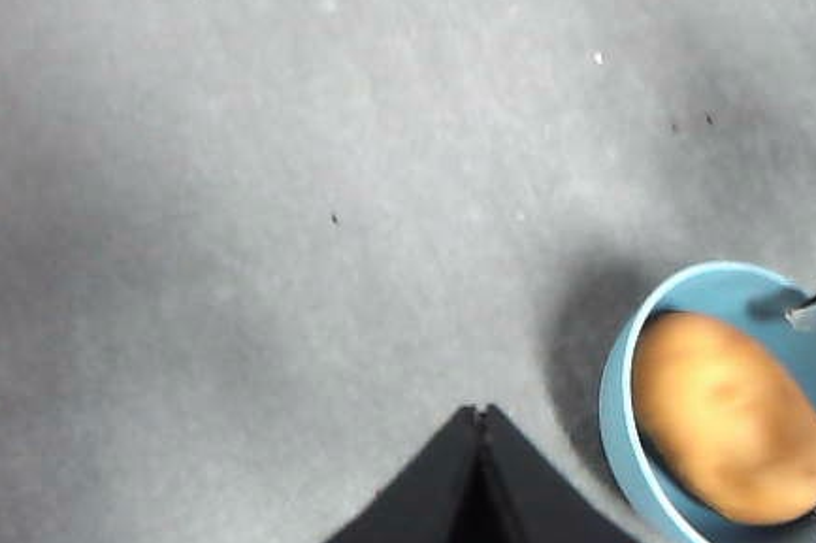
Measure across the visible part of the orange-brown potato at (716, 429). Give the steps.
Real size ~ 6.2 cm
Edge pixels: (673, 473), (781, 365)
Size in pixels = sqrt((781 - 673)**2 + (473 - 365)**2) = 153 px
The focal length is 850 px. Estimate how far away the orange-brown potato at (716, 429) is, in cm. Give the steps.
Depth = focal length * real size / size in pixels = 850 * 6.2 / 153 = 34.4 cm
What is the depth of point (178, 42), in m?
0.360
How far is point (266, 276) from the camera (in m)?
0.337
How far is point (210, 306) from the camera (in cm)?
32.5
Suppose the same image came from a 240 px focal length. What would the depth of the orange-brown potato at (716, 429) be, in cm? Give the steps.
Depth = focal length * real size / size in pixels = 240 * 6.2 / 153 = 9.7 cm
